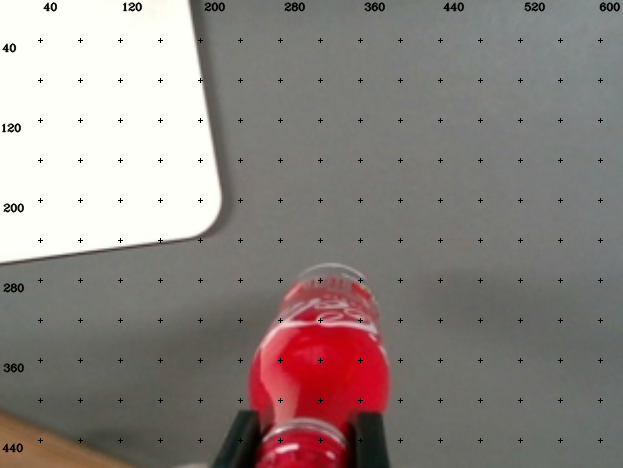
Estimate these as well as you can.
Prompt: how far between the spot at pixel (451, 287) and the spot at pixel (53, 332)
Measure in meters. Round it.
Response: roughly 0.36 meters

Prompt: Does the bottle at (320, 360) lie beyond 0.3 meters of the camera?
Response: no

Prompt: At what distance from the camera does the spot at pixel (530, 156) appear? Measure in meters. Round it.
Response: roughly 0.46 meters

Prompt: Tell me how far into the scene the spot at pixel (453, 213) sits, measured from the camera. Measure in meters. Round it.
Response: roughly 0.46 meters

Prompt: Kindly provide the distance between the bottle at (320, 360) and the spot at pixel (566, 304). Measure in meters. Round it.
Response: roughly 0.38 meters

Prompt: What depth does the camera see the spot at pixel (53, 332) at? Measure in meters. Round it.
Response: roughly 0.49 meters

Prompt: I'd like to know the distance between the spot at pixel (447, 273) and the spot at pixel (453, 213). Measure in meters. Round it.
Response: roughly 0.05 meters

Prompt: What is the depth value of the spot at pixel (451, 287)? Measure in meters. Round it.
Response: roughly 0.47 meters

